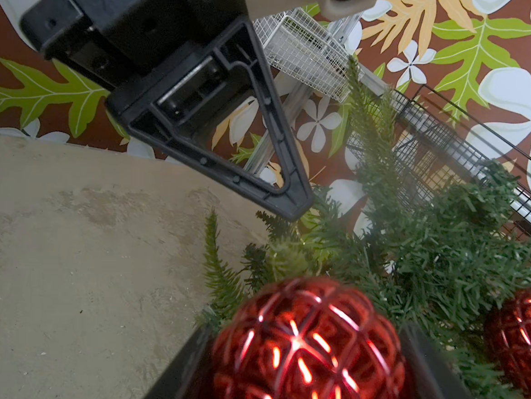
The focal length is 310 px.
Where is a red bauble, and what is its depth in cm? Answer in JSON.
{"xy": [310, 376], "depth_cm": 6.3}
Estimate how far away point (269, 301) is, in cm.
7.5
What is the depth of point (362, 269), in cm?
21.8
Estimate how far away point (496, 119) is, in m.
0.534
